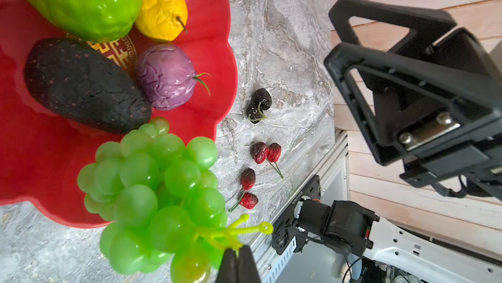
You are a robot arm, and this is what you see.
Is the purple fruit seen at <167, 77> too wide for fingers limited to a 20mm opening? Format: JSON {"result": true}
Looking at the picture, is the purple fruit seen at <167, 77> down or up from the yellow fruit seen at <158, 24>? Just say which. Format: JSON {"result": "down"}
